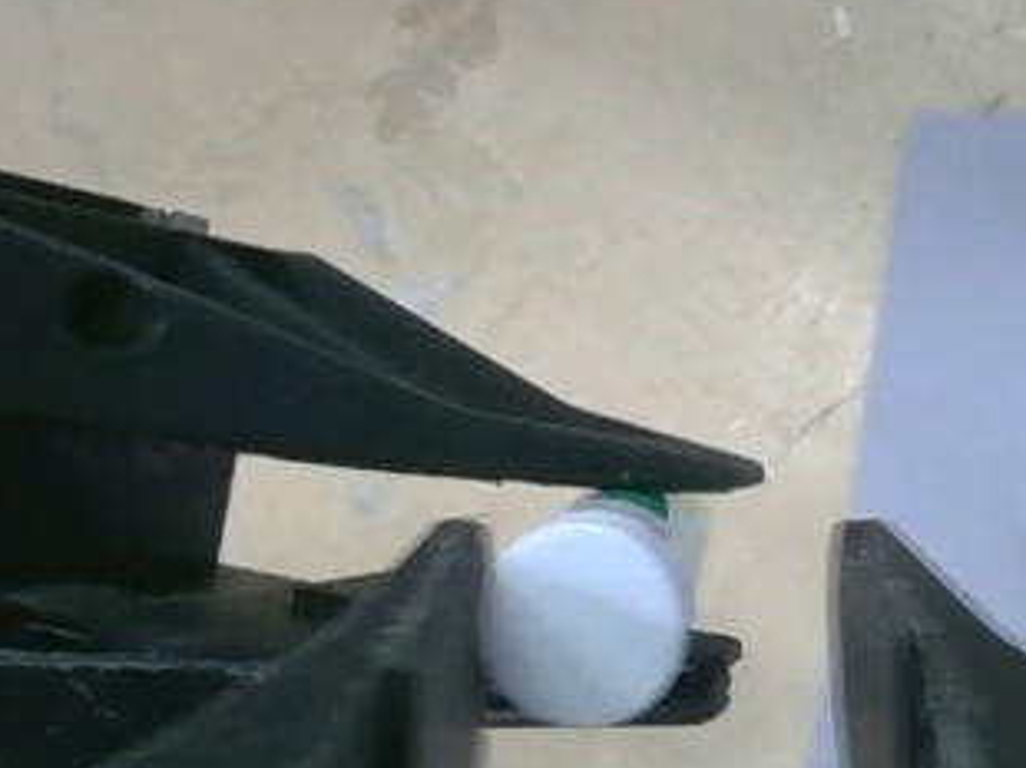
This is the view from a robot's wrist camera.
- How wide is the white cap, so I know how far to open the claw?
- 21mm
